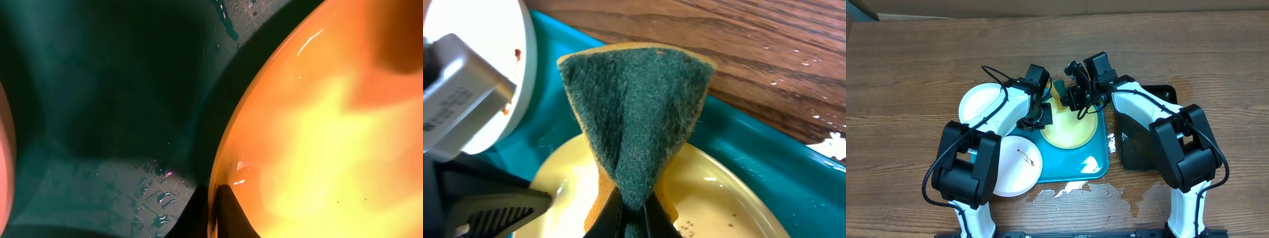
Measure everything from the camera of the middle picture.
(1) How far from the sponge at (634, 113) is the spot at (521, 138)?
A) 113 millimeters B) 167 millimeters C) 248 millimeters D) 368 millimeters
Solution: B) 167 millimeters
(2) Find out if the sponge at (634, 113) is farther than 30 millimeters from the camera
A) No B) Yes
Solution: B) Yes
(3) how far apart the spot at (801, 73) and the spot at (565, 22)
A) 844 millimeters B) 397 millimeters C) 187 millimeters D) 88 millimeters
Solution: C) 187 millimeters
(4) In this picture, how far from the camera is the spot at (801, 73)?
A) 38 millimeters B) 172 millimeters C) 104 millimeters D) 63 millimeters
Solution: C) 104 millimeters
(5) Work out how far the spot at (717, 66) is from the camera's viewpoint.
A) 125 millimeters B) 239 millimeters C) 65 millimeters D) 459 millimeters
Solution: A) 125 millimeters
(6) The spot at (636, 214) vs the spot at (521, 138), which is nearer the lens?
A) the spot at (521, 138) B) the spot at (636, 214)
Solution: B) the spot at (636, 214)
(7) Between the spot at (722, 106) and the spot at (587, 115), which is further from where the shot was taken?
A) the spot at (722, 106) B) the spot at (587, 115)
Solution: A) the spot at (722, 106)
(8) Does the spot at (565, 22) sit beyond the 80 millimeters mark from the camera?
A) Yes B) No
Solution: A) Yes
